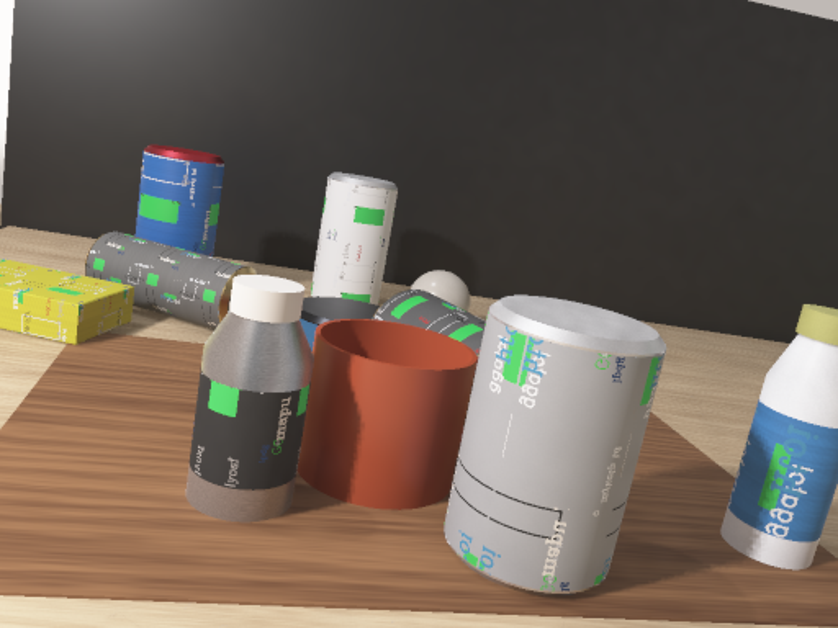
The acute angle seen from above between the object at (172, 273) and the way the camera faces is 71 deg.
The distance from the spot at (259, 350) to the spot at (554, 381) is 11.8 centimeters.
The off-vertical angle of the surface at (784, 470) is 0 deg.
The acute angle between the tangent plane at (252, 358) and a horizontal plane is 62 deg.
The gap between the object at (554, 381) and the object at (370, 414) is 1.5 centimeters.
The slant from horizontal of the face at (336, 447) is 90 deg.
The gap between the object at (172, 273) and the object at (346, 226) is 12.0 centimeters.
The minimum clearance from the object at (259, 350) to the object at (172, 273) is 21.5 centimeters.
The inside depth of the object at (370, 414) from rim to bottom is 6.7 centimeters.
